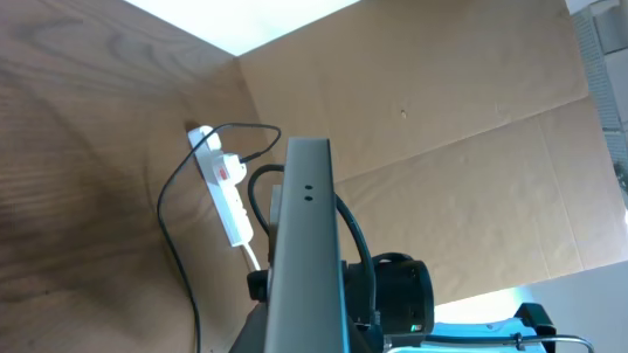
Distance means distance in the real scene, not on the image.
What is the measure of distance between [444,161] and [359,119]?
23.9cm

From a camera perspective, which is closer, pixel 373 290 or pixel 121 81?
pixel 373 290

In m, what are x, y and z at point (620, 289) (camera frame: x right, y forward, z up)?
(2.565, 3.131, -0.945)

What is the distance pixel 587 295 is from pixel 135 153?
3870 millimetres

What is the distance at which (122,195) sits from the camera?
1.393ft

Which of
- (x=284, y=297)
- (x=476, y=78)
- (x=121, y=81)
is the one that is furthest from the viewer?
(x=476, y=78)

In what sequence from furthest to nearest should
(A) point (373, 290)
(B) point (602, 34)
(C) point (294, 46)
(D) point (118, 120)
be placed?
1. (B) point (602, 34)
2. (C) point (294, 46)
3. (D) point (118, 120)
4. (A) point (373, 290)

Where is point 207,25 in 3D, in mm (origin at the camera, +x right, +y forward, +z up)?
(-220, 793, 313)

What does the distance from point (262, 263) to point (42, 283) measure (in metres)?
0.452

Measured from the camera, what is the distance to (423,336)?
0.274 meters

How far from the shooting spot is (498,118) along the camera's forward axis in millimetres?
919

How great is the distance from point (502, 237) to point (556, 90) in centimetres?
36.9

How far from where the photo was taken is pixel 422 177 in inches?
38.03

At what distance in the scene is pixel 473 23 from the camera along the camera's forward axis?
0.916 m

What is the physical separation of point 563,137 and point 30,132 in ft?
3.307

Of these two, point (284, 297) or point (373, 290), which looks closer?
point (284, 297)

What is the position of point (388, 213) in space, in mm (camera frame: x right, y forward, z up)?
(195, 992, -97)

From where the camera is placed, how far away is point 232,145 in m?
0.792

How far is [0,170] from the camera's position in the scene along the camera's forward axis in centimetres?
30.0

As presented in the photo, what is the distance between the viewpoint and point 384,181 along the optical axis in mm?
987

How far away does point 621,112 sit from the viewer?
113.22 inches

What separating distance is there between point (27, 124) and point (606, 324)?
415.5cm

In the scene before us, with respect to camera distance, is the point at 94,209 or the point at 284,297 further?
the point at 94,209
